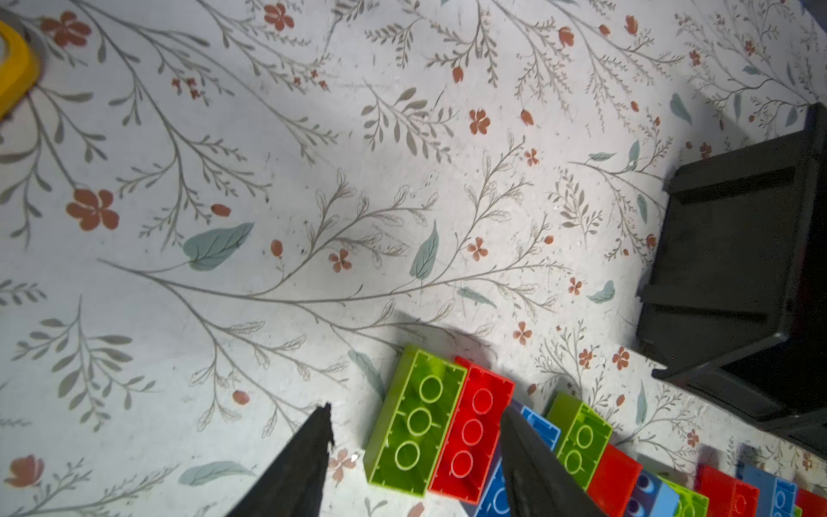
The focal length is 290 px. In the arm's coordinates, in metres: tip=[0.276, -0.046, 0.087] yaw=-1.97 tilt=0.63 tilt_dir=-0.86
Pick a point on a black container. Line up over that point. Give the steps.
Black container: at (733, 316)
Going straight down, the gripper lands at: (372, 365)
Gap right in the picture ≈ 0.202 m
Gap up in the picture ≈ 0.025 m
Picture right, in the arm's axes = (cos(yaw), sin(yaw)) = (cos(-1.97), sin(-1.97)) = (-0.389, -0.921)
Picture up, in the arm's axes = (-sin(yaw), cos(yaw)) = (0.921, -0.389)
Move = gap right × picture right + gap up × picture up = 0.202 × (-0.389, -0.921) + 0.025 × (0.921, -0.389) = (-0.056, -0.196) m
Goal = tip + move = (0.276, -0.046) + (-0.056, -0.196) = (0.220, -0.242) m
Length of the move = √((-0.056)² + (-0.196)²) = 0.204 m
Lined up to begin with (within 0.02 m)? 0.204 ≥ 0.02, so no
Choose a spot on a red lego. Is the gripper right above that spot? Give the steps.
Red lego: at (472, 438)
Going straight down, the gripper lands at: (372, 365)
Gap right in the picture ≈ 0.051 m
Gap up in the picture ≈ -0.036 m
Picture right, in the arm's axes = (cos(yaw), sin(yaw)) = (cos(-1.97), sin(-1.97)) = (-0.389, -0.921)
Picture up, in the arm's axes = (-sin(yaw), cos(yaw)) = (0.921, -0.389)
Move = gap right × picture right + gap up × picture up = 0.051 × (-0.389, -0.921) + (-0.036) × (0.921, -0.389) = (-0.053, -0.033) m
Goal = tip + move = (0.276, -0.046) + (-0.053, -0.033) = (0.223, -0.079) m
Length of the move = √((-0.053)² + (-0.033)²) = 0.062 m
Lined up (within 0.02 m)? 0.062 ≥ 0.02, so no
